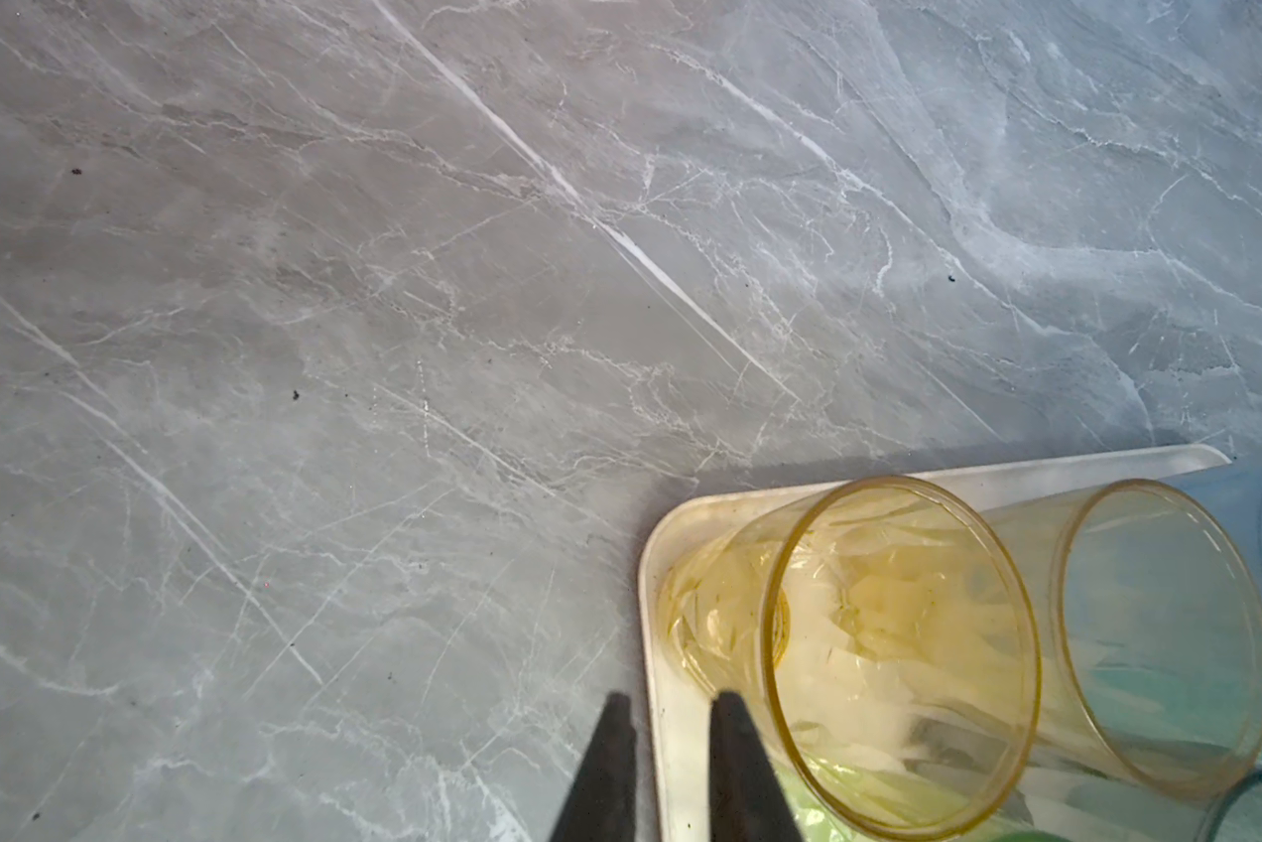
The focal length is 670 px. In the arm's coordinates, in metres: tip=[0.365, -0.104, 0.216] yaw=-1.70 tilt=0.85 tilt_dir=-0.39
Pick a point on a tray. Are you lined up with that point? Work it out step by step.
Tray: at (993, 485)
Spot straight below the gripper: (529, 652)
Gap right in the picture ≈ 0.243 m
Gap up in the picture ≈ 0.073 m
Picture right, in the arm's axes = (cos(yaw), sin(yaw)) = (cos(-1.70), sin(-1.70)) = (-0.129, -0.992)
Picture up, in the arm's axes = (-sin(yaw), cos(yaw)) = (0.992, -0.129)
Move = gap right × picture right + gap up × picture up = 0.243 × (-0.129, -0.992) + 0.073 × (0.992, -0.129) = (0.041, -0.250) m
New position = tip + move = (0.365, -0.104) + (0.041, -0.250) = (0.406, -0.354) m
Distance to move = √(0.041² + (-0.250)²) = 0.253 m
Lined up (within 0.02 m)? 0.253 ≥ 0.02, so no
